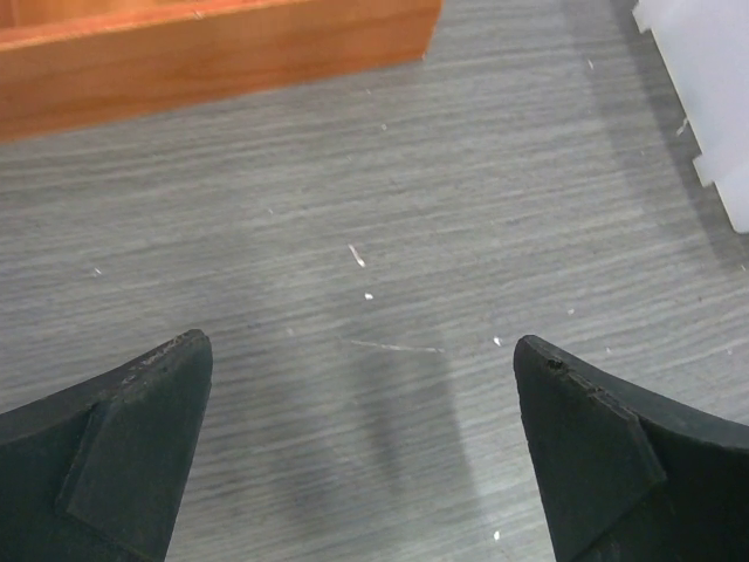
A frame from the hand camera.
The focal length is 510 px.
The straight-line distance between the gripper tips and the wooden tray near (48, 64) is 0.146 m.
